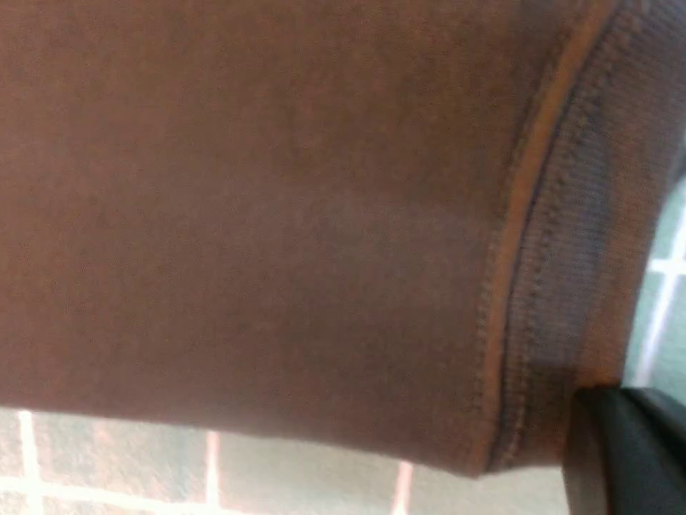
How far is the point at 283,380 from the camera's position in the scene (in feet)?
0.458

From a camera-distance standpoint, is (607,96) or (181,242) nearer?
(607,96)

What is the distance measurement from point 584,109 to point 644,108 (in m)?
0.011

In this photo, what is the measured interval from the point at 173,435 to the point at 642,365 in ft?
0.349

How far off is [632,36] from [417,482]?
0.335 feet

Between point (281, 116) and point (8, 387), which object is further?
point (8, 387)

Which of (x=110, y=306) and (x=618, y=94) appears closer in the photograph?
(x=618, y=94)

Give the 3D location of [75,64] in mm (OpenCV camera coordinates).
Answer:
(-50, -36, 127)

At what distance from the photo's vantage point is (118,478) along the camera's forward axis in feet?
0.533

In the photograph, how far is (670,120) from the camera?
0.112m

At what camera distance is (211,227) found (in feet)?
0.430

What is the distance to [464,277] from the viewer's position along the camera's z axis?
0.123m

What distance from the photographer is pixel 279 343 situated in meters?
0.137

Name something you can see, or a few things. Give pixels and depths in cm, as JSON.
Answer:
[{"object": "shirt", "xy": [201, 214], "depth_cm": 13.1}]

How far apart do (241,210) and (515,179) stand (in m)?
0.053

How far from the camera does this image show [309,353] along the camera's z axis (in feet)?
0.446

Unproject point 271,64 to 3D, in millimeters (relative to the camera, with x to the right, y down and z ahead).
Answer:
(-13, -35, 119)

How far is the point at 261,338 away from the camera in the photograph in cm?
13.7
